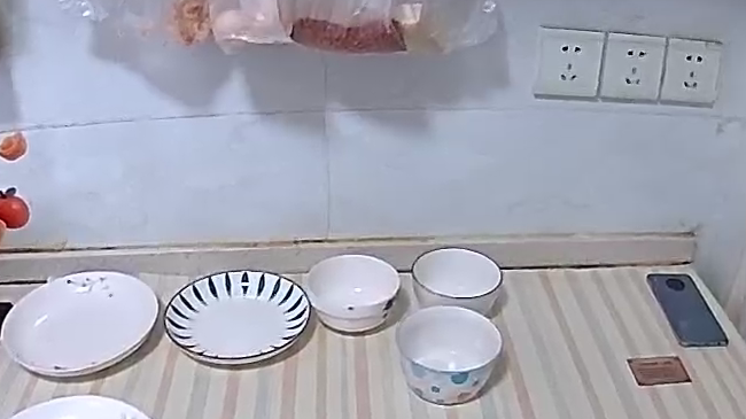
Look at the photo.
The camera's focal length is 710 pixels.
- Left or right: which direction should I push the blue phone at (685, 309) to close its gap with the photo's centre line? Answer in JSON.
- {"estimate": "left"}
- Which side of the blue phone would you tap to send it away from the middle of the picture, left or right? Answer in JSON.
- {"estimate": "left"}
